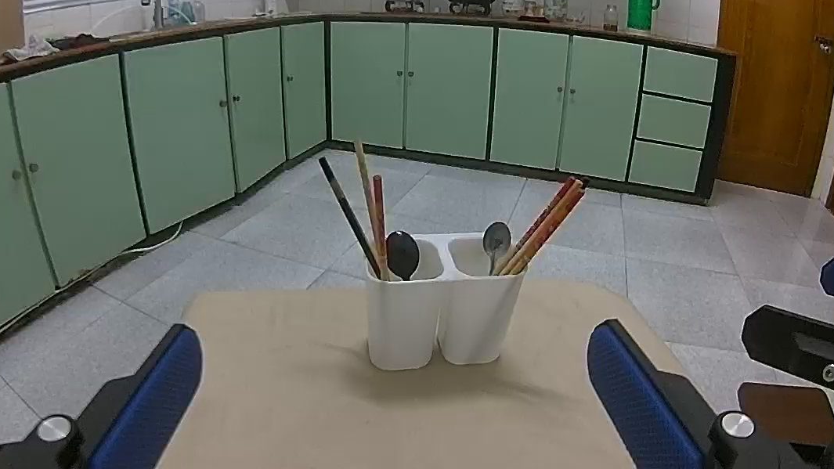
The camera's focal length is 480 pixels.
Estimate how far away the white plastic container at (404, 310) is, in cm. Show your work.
True span ≈ 7.4 cm
Opposite edges: (367, 303), (446, 303)
Apparent span = 446 − 367 = 79 px
Distance from the camera = focal length × true span / apparent span = 480 × 7.4 / 79 = 45.0 cm
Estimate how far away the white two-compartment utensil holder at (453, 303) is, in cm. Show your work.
True span ≈ 14.3 cm
Opposite edges: (367, 304), (516, 296)
Apparent span = √((516 − 367)² + (304 − 296)²) = 149 px
Distance from the camera = focal length × true span / apparent span = 480 × 14.3 / 149 = 46.1 cm
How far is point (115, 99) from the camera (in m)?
1.40
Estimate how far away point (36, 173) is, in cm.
115.8
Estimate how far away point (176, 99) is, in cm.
165.5
